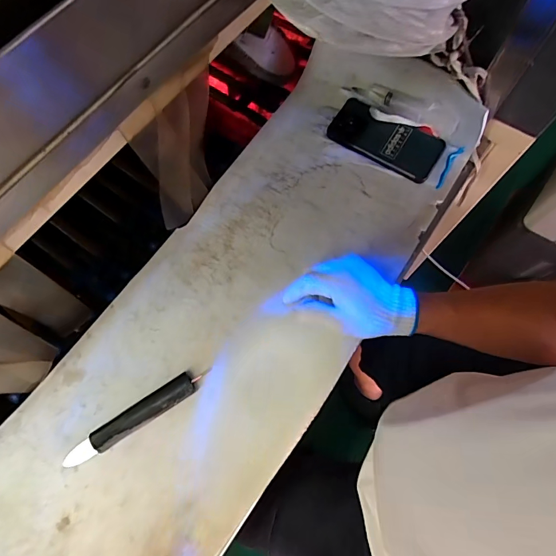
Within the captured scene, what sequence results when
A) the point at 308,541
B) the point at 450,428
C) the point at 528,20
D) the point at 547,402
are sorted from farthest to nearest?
the point at 308,541
the point at 528,20
the point at 450,428
the point at 547,402

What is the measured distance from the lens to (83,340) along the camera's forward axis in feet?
1.70

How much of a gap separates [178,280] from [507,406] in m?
0.41

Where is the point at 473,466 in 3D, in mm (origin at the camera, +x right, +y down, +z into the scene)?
(125, 120, 258)

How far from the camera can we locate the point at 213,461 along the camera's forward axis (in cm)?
46.8

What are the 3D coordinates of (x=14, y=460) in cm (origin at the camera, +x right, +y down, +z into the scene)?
(-31.5, 21.7, 47.4)

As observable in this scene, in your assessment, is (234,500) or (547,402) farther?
(234,500)

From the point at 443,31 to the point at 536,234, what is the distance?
0.59m

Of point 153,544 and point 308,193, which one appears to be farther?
point 308,193

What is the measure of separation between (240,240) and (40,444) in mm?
354

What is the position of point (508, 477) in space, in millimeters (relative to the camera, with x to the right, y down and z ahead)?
(134, 115, 236)

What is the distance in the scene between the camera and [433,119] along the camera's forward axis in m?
0.57

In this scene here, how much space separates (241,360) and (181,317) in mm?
99

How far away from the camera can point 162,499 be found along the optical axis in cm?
45.7

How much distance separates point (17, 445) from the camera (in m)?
0.48

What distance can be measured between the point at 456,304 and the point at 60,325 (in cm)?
50.2

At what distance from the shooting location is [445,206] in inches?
22.86

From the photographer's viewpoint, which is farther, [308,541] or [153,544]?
[308,541]

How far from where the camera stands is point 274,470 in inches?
18.47

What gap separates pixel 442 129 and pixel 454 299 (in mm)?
261

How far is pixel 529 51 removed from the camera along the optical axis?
0.46 m

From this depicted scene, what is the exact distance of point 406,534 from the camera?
11.75 inches

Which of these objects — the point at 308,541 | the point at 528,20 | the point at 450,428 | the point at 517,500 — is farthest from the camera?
the point at 308,541
